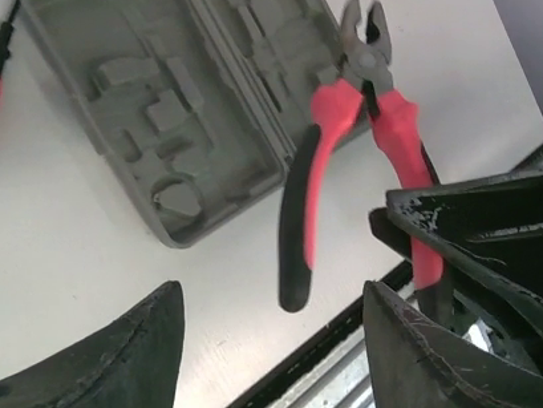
Estimate how far from the lens point (x=242, y=85) is. Give it in millimetres. A rough figure will do. Answer: 415 millimeters
Work out whether point (x=416, y=318) or point (x=430, y=152) is the more distant one. Answer: point (x=430, y=152)
whether point (x=384, y=310) is farther from the viewer than point (x=7, y=215)
Return a boolean. Answer: false
Say the depth of point (x=181, y=227). Give it in millimetres. A rough figure will do. Answer: 381 millimeters
How far is point (x=40, y=150) from where the picture was taken (millimetres)? A rough figure will do. Answer: 347 millimeters
